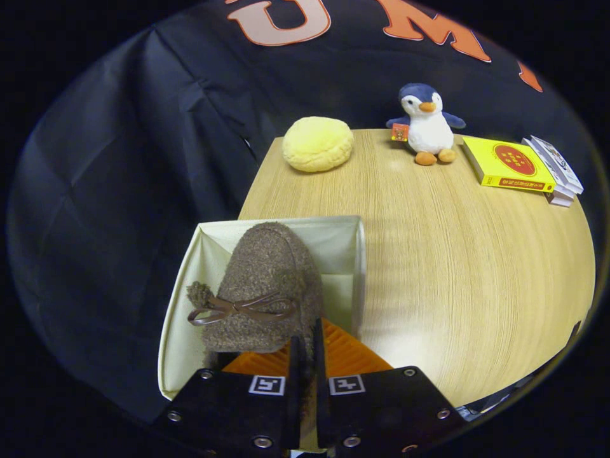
How far back from the lens is the wooden table @ <453, 266>, in inches?

11.2 in

Please report the distance between the lens and the fuzzy brown shoe @ <265, 280>. (Unit: inches)

5.6 in

What's the camera's distance to the plush penguin @ <427, 123>, in inches?

14.0 in

What's the camera's distance to the spot at pixel <261, 303>, in inches?

5.0 in

Determine whether the spot at pixel <168, 130> or the spot at pixel <439, 369> is closer to the camera.

The spot at pixel <439, 369>

need distance the fuzzy brown shoe @ <265, 280> to the yellow round cushion @ <317, 144>
(Unit: inches)

14.7 in

